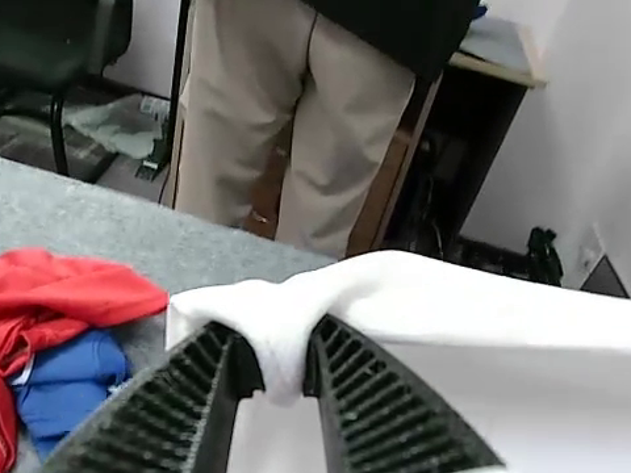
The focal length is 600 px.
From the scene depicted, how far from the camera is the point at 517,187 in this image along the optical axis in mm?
1654

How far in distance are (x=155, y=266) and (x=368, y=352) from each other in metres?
0.524

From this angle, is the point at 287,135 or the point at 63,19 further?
the point at 63,19

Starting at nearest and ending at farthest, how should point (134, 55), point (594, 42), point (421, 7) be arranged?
point (421, 7), point (594, 42), point (134, 55)

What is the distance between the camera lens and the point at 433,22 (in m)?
0.722

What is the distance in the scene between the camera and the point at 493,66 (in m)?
1.255

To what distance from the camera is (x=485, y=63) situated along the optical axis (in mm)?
1259

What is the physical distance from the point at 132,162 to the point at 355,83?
1165 millimetres

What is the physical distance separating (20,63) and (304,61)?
917mm

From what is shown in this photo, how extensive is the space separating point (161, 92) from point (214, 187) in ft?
4.111

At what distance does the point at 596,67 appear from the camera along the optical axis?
138.3cm

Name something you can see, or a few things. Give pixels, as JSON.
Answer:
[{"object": "white shirt", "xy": [527, 365]}]

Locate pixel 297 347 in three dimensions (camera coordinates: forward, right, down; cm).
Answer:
(12.2, -0.4, 2.3)

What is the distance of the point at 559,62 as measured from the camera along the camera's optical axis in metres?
1.481

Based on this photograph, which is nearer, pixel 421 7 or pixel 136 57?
pixel 421 7

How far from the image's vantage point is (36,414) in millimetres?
414

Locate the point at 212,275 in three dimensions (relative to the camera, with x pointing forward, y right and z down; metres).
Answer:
(0.605, -0.105, 0.039)

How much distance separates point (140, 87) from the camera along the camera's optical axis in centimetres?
204.7
